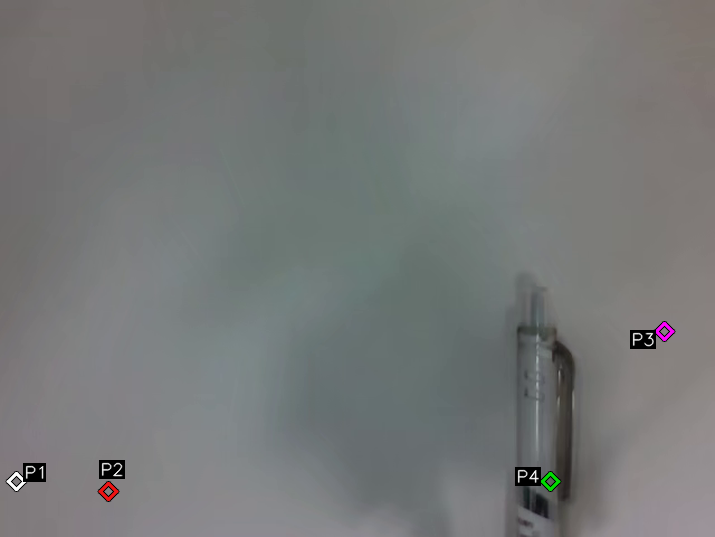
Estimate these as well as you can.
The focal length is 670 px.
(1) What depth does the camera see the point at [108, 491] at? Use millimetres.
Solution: The camera is 207 mm from the point at [108, 491].
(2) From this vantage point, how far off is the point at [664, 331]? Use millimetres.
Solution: It's 191 mm away.
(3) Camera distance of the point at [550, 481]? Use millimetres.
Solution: The depth is 192 mm.
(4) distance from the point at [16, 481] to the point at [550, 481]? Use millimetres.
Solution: Straight line: 160 mm.
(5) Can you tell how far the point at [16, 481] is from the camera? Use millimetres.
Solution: 210 mm or so.
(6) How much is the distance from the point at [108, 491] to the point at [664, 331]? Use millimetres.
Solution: ~169 mm
